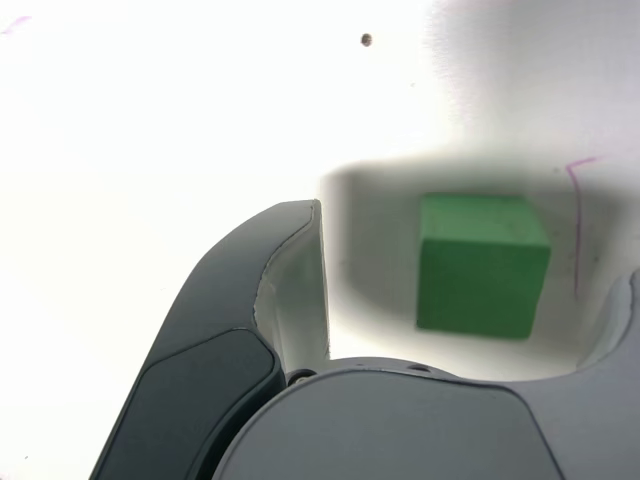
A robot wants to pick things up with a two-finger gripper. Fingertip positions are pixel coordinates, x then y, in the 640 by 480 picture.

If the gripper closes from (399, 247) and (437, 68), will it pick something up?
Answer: No

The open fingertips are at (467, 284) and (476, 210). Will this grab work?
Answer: No

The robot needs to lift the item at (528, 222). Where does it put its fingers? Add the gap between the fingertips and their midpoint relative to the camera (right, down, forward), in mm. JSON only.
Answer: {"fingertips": [[393, 243], [554, 256]], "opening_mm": 62, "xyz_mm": [62, 4, 158]}

